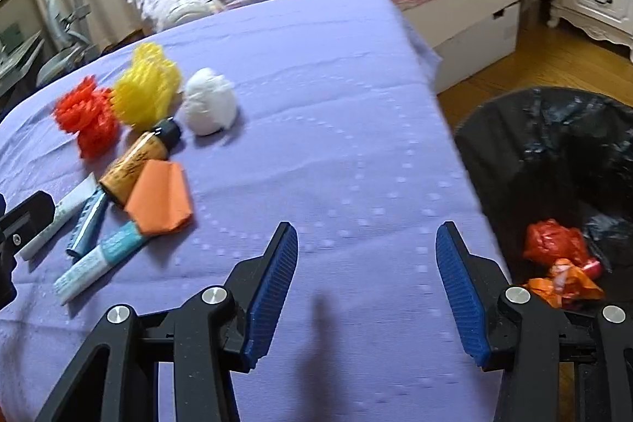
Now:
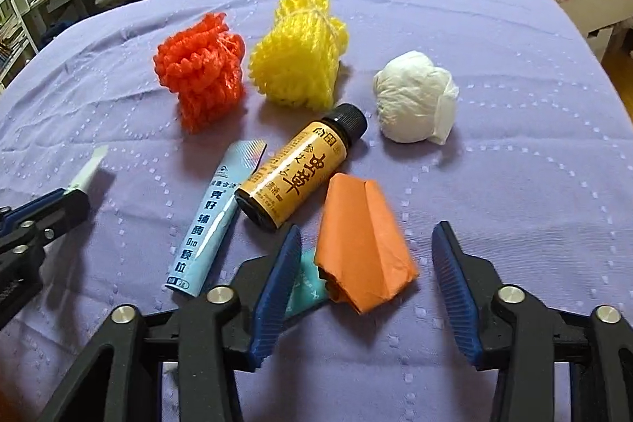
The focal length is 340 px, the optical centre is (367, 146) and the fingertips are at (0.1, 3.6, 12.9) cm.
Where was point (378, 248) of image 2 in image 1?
[169, 202]
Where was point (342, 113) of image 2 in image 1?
[163, 124]
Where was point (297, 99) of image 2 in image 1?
[143, 123]
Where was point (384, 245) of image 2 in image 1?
[174, 200]
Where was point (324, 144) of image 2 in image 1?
[147, 144]
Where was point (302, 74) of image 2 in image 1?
[140, 104]
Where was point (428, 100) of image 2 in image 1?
[208, 99]
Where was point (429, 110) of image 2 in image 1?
[209, 105]
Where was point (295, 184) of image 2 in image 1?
[130, 172]
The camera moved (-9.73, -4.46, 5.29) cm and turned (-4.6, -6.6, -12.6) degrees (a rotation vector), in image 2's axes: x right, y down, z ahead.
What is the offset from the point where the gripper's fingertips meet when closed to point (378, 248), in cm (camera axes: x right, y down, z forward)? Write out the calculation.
In image 1: (169, 202)
Lens distortion: too large to triangulate
Estimated depth ≈ 12.0 cm
Right of the camera = (x − centre x) × depth / focal length = (378 − 367) × 12.0 / 340 = 0.4 cm
Down from the camera = (y − centre y) × depth / focal length = (248 − 146) × 12.0 / 340 = 3.6 cm
Offset = (right, down, depth) − fingertips = (0.4, 3.6, 12.0) − (0.1, 3.6, 12.9) = (0.3, 0.0, -0.9) cm
If I closed now, would that point be between the fingertips? yes
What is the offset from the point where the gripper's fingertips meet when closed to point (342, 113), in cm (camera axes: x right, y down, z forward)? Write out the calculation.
In image 1: (163, 124)
Lens distortion: too large to triangulate
Estimated depth ≈ 16.2 cm
Right of the camera = (x − centre x) × depth / focal length = (342 − 367) × 16.2 / 340 = -1.2 cm
Down from the camera = (y − centre y) × depth / focal length = (113 − 146) × 16.2 / 340 = -1.6 cm
Offset = (right, down, depth) − fingertips = (-1.2, -1.6, 16.2) − (0.1, 3.6, 12.9) = (-1.3, -5.2, 3.3) cm
If I closed now, would that point be between the fingertips? no
